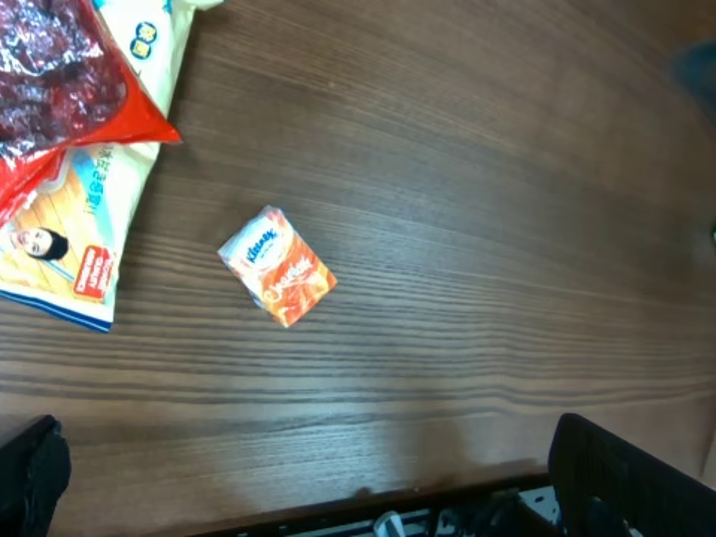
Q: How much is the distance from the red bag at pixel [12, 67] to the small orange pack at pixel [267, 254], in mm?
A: About 173 mm.
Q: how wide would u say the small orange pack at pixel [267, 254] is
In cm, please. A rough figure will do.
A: About 5 cm.
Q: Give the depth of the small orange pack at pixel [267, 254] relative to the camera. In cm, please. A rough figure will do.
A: About 33 cm.
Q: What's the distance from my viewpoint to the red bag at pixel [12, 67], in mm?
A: About 221 mm.
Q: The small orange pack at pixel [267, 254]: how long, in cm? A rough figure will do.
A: About 7 cm.
